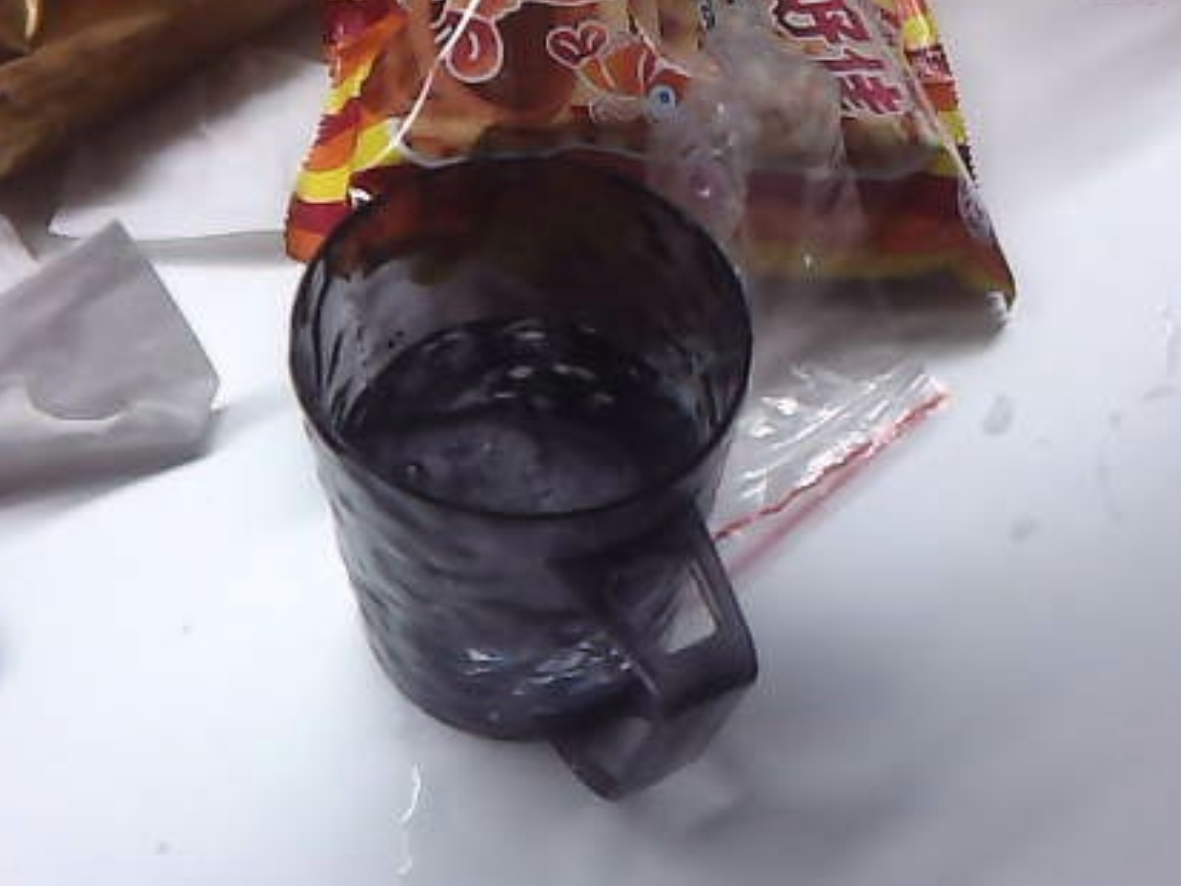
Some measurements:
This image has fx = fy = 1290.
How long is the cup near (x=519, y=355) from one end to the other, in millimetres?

116 millimetres

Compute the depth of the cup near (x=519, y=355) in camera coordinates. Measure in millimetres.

268 millimetres

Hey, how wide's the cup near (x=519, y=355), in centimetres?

6.4 centimetres

